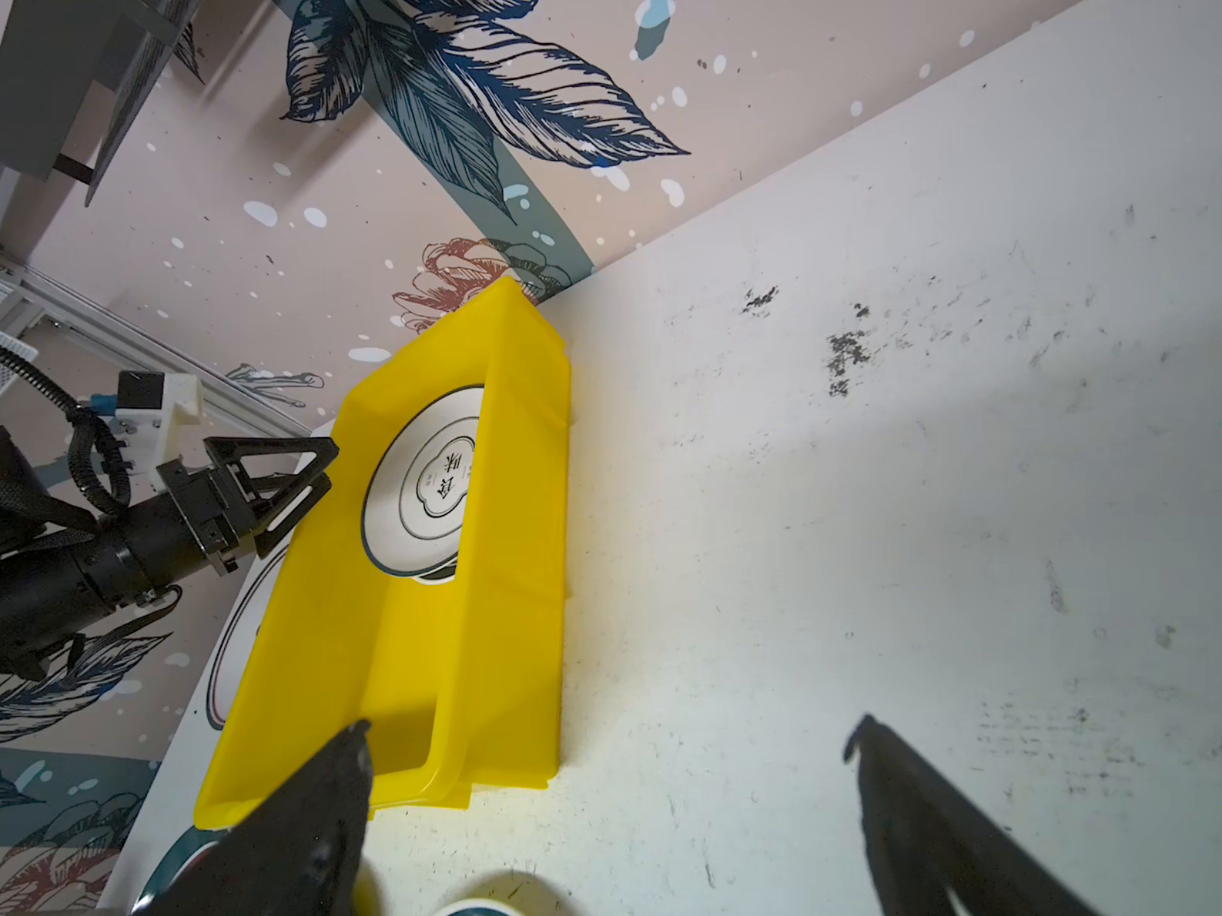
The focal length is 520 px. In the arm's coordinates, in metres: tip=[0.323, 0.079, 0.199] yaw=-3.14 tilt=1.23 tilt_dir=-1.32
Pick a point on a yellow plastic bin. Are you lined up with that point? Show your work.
Yellow plastic bin: at (476, 649)
Going straight down, the gripper lands at: (870, 834)
Offset right in the image ≈ -0.151 m
Offset up in the image ≈ 0.077 m
Image right, in the arm's axes = (cos(yaw), sin(yaw)) = (cos(-3.14), sin(-3.14)) = (-1.000, -0.002)
Image up, in the arm's axes = (-sin(yaw), cos(yaw)) = (0.002, -1.000)
Move = offset right · image right + offset up · image up = -0.151 · (-1.000, -0.002) + 0.077 · (0.002, -1.000) = (0.151, -0.077) m
Goal = tip + move = (0.323, 0.079) + (0.151, -0.077) = (0.474, 0.002) m
Distance to move = √(0.151² + (-0.077)²) = 0.169 m
Lined up (within 0.02 m)? 0.169 ≥ 0.02, so no
